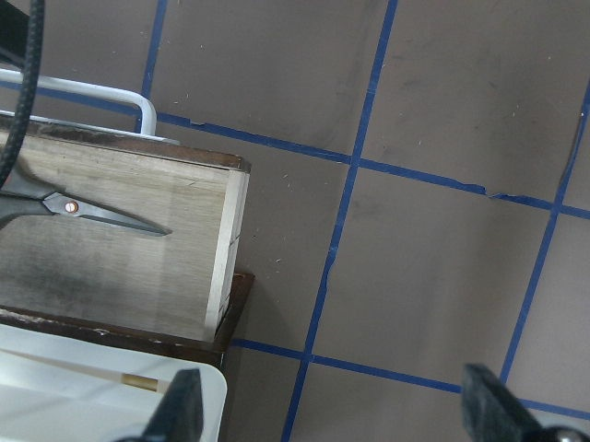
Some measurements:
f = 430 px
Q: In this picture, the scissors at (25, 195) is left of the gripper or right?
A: Left
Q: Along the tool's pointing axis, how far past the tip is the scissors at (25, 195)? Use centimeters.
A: 17.7 centimeters
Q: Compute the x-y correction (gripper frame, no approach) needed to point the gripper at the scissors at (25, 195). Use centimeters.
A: 22.5 centimeters left / 6.0 centimeters up
